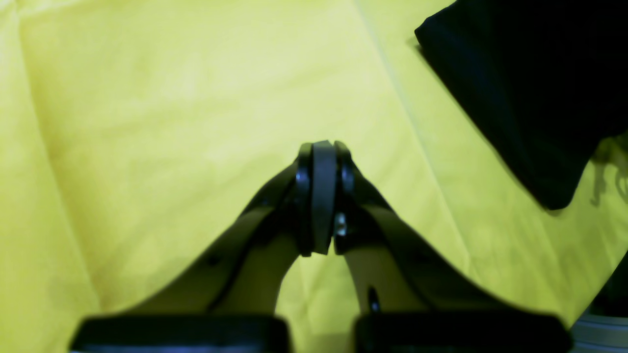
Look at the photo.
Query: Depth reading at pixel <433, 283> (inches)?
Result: 2.2
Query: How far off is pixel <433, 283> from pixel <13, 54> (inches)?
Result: 10.1
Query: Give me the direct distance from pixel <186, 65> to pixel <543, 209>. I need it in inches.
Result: 12.7
